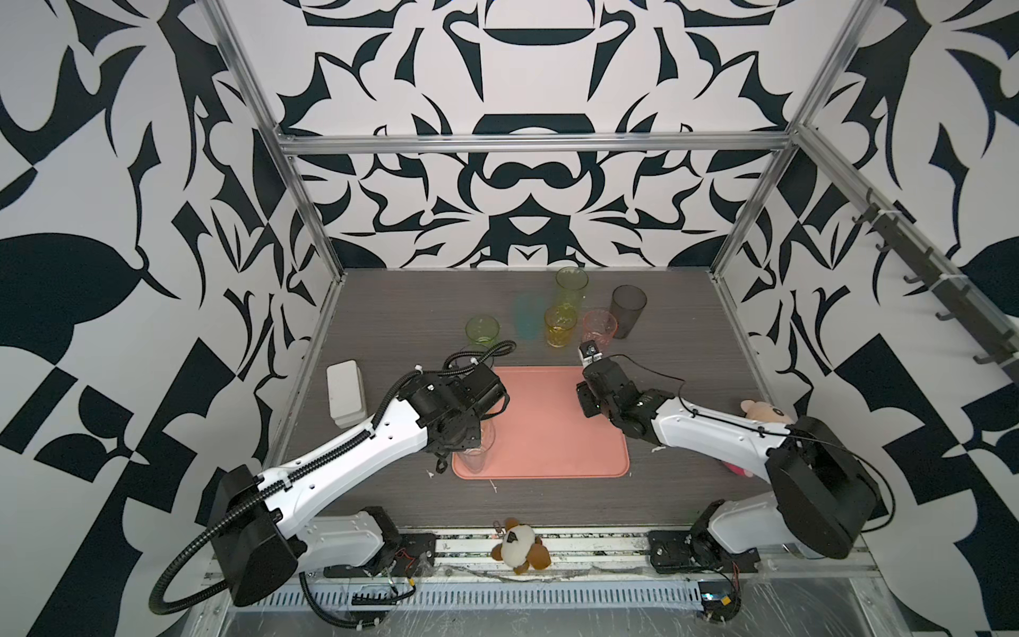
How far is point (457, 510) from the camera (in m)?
0.81
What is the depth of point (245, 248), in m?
0.87
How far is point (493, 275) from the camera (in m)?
1.26
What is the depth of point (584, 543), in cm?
77.3
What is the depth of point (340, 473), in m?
0.44
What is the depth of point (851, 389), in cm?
79.5
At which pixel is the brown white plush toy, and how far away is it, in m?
(520, 547), 0.736 m
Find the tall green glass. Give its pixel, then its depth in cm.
(571, 281), 104.6 cm
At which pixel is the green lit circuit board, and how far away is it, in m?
(718, 598), 0.723 m
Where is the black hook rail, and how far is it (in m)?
(959, 304), 0.565 m
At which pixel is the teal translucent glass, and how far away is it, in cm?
(529, 306), 105.0 cm
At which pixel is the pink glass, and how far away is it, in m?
(601, 325), 1.050 m
